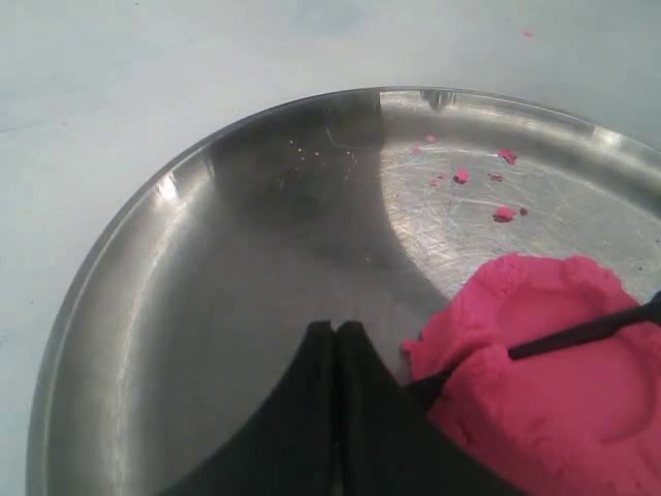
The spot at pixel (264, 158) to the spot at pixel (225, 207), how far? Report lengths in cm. Close to 2.9 centimetres.
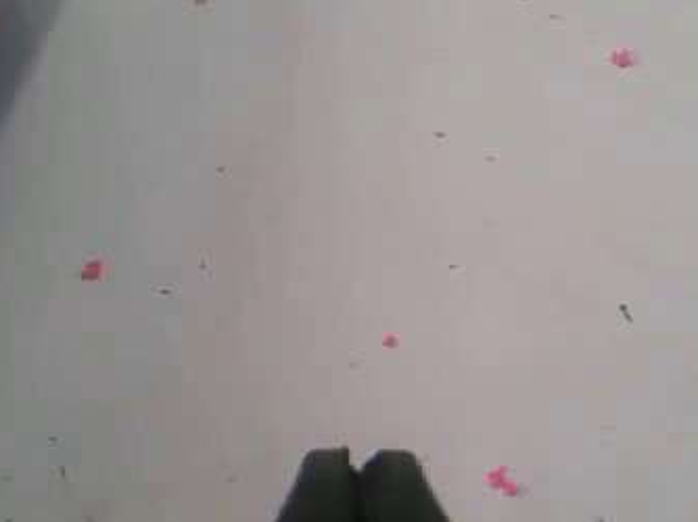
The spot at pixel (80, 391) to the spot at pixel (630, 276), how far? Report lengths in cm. Close to 17.0 centimetres.
